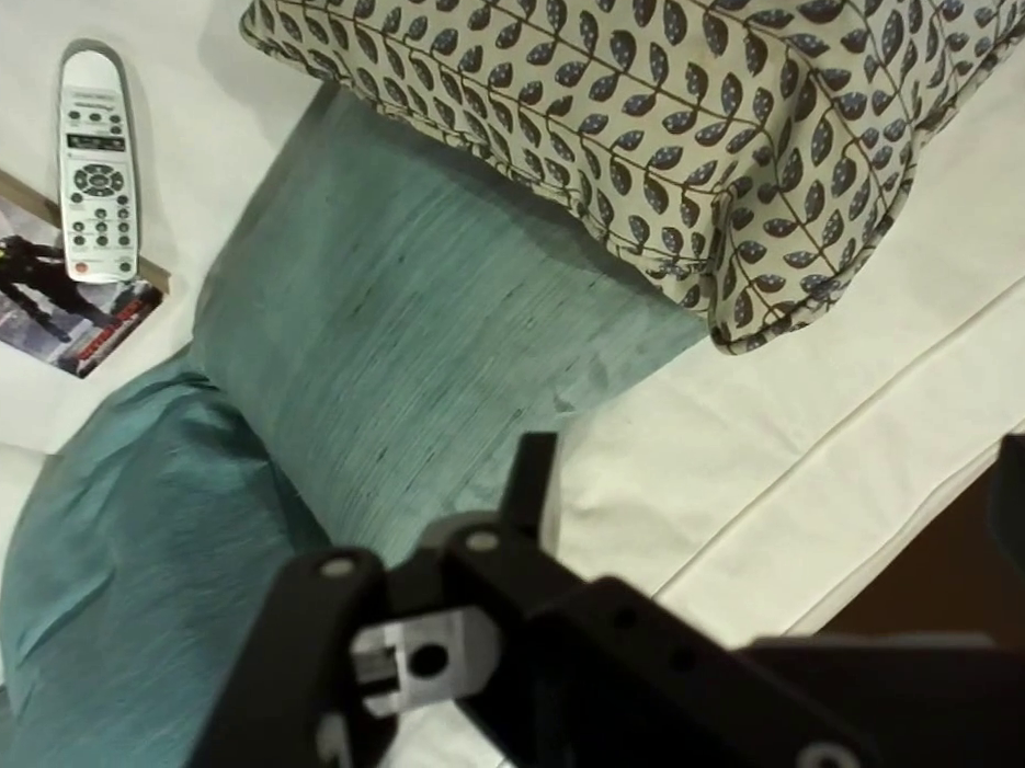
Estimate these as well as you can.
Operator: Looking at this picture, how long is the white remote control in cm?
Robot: 17.0 cm.
